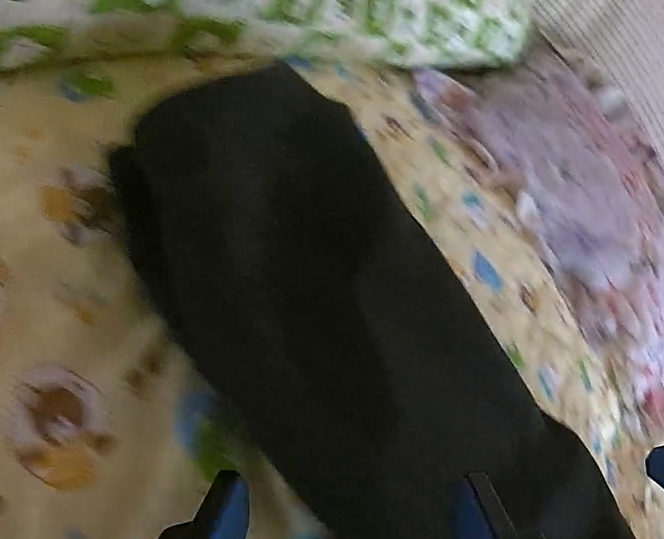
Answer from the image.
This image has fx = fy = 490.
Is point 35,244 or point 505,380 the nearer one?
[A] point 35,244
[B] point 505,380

[A]

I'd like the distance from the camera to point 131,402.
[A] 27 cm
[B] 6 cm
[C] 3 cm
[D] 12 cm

[D]

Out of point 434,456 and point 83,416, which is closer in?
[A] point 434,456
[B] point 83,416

[B]

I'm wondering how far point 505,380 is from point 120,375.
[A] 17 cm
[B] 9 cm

[A]

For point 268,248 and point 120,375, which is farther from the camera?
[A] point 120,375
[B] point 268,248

[B]

